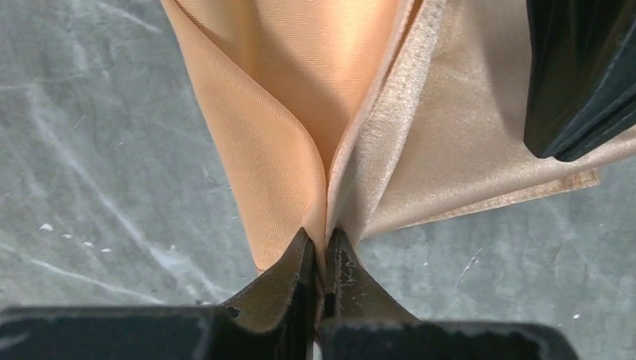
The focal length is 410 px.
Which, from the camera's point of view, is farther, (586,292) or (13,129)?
(13,129)

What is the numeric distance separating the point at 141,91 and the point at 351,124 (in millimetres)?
86

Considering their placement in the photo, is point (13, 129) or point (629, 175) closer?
point (629, 175)

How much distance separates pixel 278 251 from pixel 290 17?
9.0 centimetres

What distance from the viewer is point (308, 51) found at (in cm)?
14.3

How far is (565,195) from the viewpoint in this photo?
0.147 meters

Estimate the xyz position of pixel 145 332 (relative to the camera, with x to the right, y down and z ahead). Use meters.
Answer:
(-0.014, 0.012, 0.034)

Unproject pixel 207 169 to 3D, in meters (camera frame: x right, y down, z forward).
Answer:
(-0.045, -0.004, 0.172)

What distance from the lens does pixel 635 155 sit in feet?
0.450

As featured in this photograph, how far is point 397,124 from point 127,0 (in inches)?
4.22

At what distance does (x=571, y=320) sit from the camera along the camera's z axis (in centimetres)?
16.5

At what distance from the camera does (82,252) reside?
0.203 m

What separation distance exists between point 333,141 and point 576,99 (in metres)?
0.079

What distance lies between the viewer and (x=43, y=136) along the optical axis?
182 millimetres

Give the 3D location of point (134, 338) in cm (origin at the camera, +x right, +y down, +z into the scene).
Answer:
(-1.5, 1.3, 3.4)

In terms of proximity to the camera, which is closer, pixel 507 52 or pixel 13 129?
pixel 507 52

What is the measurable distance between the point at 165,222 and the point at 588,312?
186 millimetres

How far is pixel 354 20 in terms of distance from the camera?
13.6 centimetres

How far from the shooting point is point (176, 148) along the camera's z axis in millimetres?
172

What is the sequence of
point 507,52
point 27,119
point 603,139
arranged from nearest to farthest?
point 603,139 < point 507,52 < point 27,119

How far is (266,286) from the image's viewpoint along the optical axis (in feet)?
0.305

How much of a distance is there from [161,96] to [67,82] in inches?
1.58

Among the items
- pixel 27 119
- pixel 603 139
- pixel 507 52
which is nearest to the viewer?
pixel 603 139
